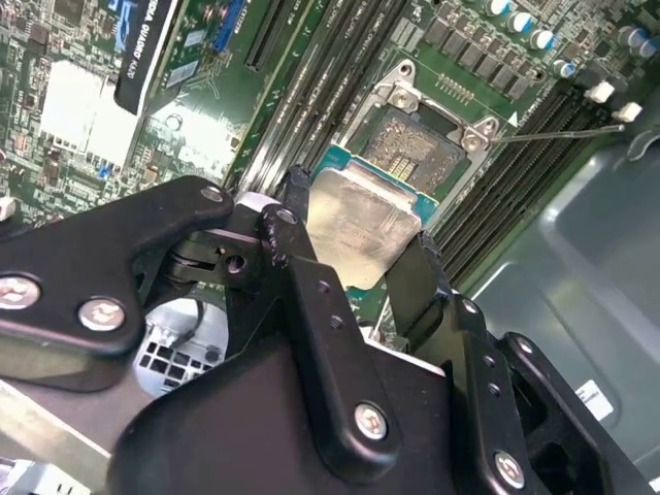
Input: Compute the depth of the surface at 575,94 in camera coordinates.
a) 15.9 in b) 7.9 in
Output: b
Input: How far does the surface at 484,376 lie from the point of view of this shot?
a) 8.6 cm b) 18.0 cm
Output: a
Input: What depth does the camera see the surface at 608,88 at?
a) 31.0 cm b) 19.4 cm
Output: b
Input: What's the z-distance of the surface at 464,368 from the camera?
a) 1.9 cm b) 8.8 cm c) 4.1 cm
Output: b
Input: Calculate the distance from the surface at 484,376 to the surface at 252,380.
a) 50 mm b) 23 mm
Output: a
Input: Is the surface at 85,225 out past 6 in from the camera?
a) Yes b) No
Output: b
